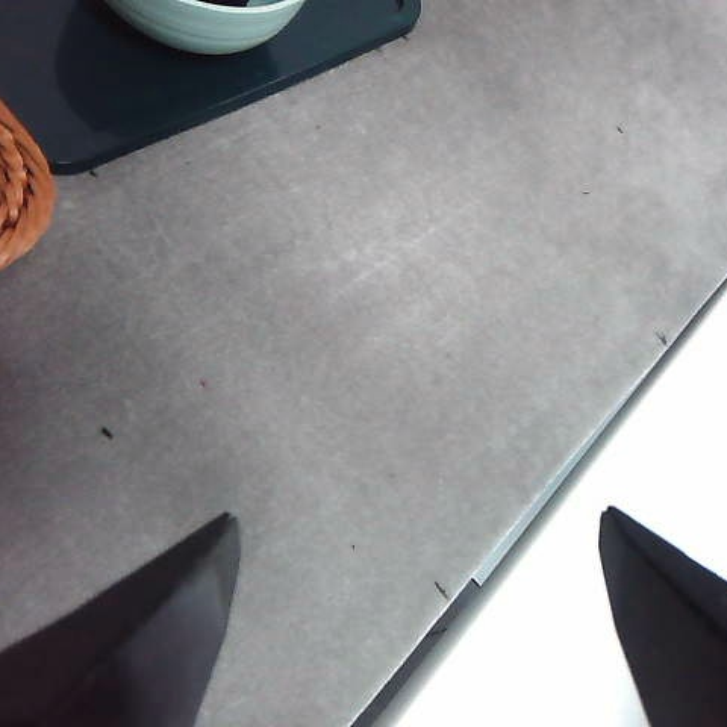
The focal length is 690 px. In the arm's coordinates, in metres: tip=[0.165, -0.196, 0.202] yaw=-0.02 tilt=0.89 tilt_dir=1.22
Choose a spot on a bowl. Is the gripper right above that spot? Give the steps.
Bowl: pixel (193, 26)
Where the gripper would land: (255, 632)
Error right in the image ≈ -0.065 m
Error up in the image ≈ 0.252 m
Image right, in the arm's axes = (cos(yaw), sin(yaw)) = (cos(-0.02), sin(-0.02)) = (1.000, -0.020)
Image up, in the arm's axes = (-sin(yaw), cos(yaw)) = (0.020, 1.000)
Move = error right · image right + error up · image up = -0.065 · (1.000, -0.020) + 0.252 · (0.020, 1.000) = (-0.060, 0.253) m
Goal = tip + move = (0.165, -0.196) + (-0.060, 0.253) = (0.105, 0.057) m
Length of the move = √((-0.060)² + 0.253²) = 0.260 m
Lined up (within 0.02 m)? 0.260 ≥ 0.02, so no
